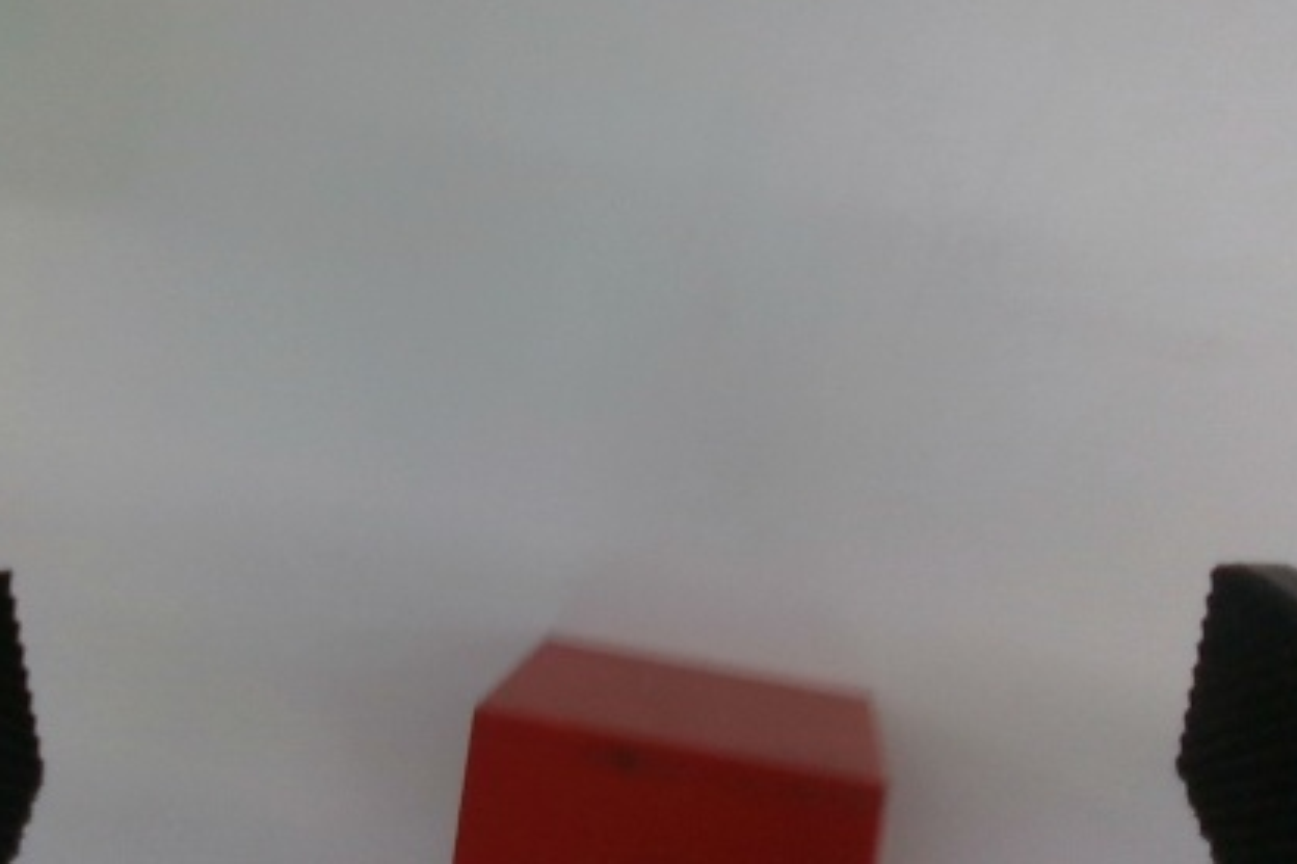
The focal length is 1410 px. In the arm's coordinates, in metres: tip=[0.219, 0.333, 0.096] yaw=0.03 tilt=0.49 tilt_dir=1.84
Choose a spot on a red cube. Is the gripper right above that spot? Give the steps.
Red cube: pixel (653, 759)
Going straight down, the gripper lands at: (677, 602)
Offset right in the image ≈ -0.001 m
Offset up in the image ≈ -0.015 m
Image right, in the arm's axes = (cos(yaw), sin(yaw)) = (cos(0.03), sin(0.03)) = (1.000, 0.030)
Image up, in the arm's axes = (-sin(yaw), cos(yaw)) = (-0.030, 1.000)
Move = offset right × image right + offset up × image up = -0.001 × (1.000, 0.030) + (-0.015) × (-0.030, 1.000) = (-0.001, -0.015) m
Target = tip + move = (0.219, 0.333) + (-0.001, -0.015) = (0.218, 0.318) m
Length of the move = √((-0.001)² + (-0.015)²) = 0.015 m
Lined up (within 0.02 m)? 0.015 < 0.02, so yes
